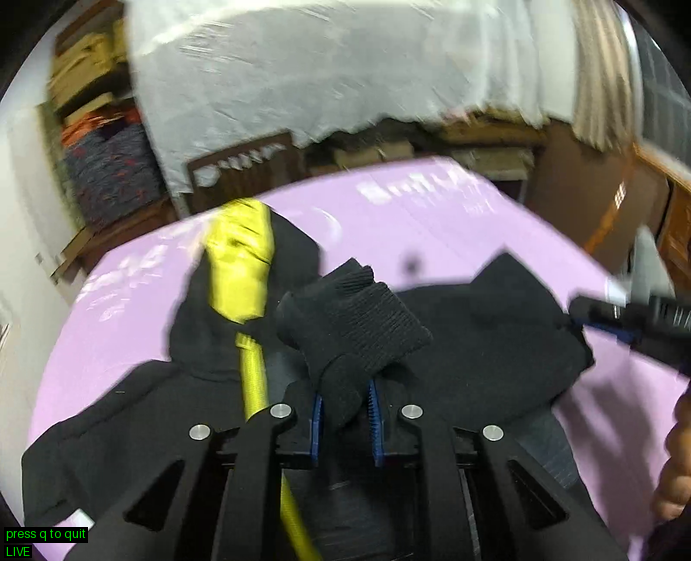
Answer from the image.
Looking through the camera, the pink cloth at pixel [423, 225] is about 36.2 cm away.
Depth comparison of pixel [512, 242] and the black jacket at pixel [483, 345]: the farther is pixel [512, 242].
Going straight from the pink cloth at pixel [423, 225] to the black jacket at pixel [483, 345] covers 23.2 cm.
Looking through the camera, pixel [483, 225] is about 34.8 cm away.
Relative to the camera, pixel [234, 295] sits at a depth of 24.8 cm.
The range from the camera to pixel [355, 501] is 11.8 cm.
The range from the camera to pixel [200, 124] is 70.9 cm.
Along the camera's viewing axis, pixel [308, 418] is 7.6 cm out.
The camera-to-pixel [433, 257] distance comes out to 30.6 cm.
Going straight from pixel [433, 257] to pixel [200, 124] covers 94.0 cm.
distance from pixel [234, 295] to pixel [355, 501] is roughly 21.0 cm
